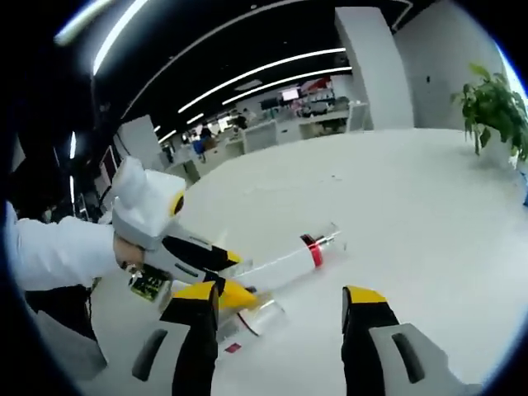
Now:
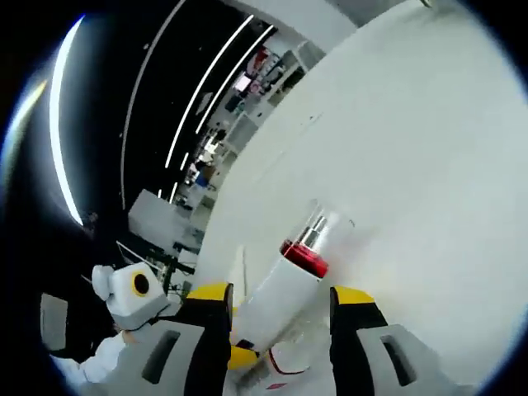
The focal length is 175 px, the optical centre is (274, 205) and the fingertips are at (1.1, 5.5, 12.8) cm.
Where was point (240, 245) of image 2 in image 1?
[223, 230]
